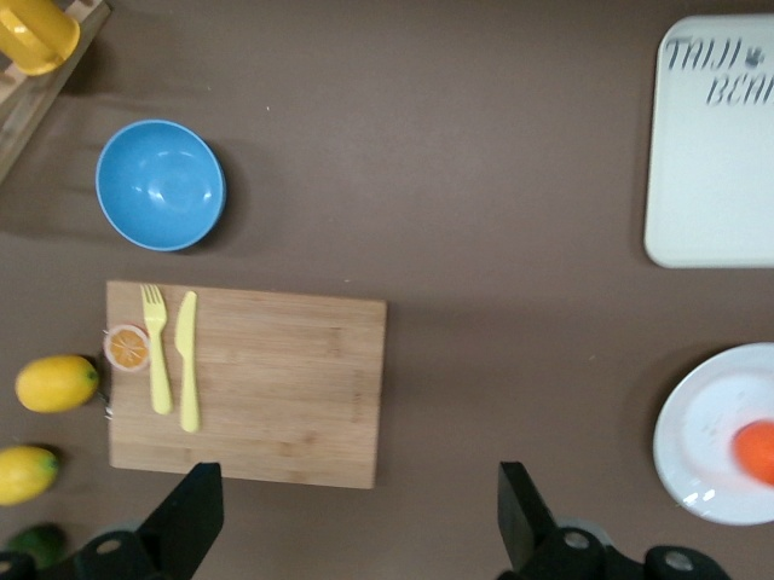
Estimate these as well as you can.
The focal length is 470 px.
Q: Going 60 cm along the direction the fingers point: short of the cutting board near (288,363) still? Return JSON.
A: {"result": false}
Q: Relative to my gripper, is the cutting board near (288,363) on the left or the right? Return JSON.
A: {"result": "left"}
